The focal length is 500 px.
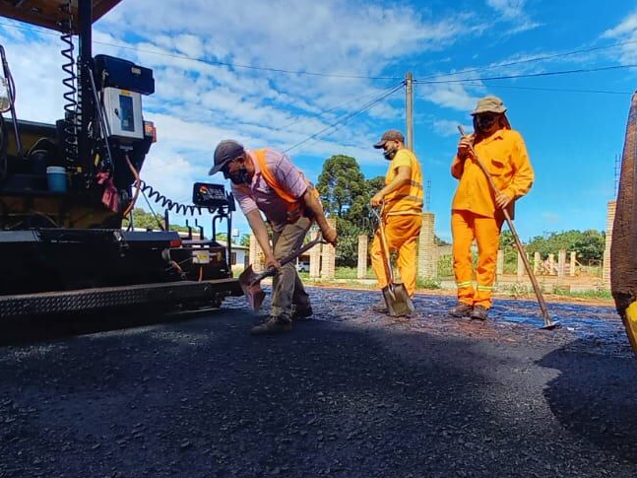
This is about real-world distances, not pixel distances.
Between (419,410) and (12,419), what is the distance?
175 centimetres

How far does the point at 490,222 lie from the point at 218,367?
2.78 meters

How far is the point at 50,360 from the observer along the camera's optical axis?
298 centimetres

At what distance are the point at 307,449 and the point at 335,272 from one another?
12.7m

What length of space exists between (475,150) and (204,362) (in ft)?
10.1

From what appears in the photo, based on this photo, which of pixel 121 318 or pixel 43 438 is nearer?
pixel 43 438

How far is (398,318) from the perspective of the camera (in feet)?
14.8

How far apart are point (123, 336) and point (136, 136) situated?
173 cm

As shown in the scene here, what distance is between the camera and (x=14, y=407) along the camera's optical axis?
2.14 m

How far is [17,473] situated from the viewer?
1.54m

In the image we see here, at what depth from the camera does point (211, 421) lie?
199 centimetres

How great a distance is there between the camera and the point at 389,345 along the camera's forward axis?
329 cm

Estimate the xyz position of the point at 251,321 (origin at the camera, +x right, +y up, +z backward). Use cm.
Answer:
(-61, -76, -441)

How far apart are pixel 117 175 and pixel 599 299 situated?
6.73 m

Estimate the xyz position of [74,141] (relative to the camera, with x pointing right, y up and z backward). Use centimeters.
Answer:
(-219, 86, -439)

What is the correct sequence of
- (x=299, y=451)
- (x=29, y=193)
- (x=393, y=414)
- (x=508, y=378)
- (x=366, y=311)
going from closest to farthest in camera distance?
(x=299, y=451) → (x=393, y=414) → (x=508, y=378) → (x=29, y=193) → (x=366, y=311)

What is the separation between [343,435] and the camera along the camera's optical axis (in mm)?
1848

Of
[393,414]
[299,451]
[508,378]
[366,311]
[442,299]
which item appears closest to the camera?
[299,451]

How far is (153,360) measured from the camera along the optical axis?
295 centimetres

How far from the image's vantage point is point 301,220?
14.1 feet

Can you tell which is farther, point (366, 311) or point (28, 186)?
point (366, 311)

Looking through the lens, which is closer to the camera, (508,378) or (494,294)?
(508,378)

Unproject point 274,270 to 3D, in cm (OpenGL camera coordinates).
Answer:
(-38, -28, -411)
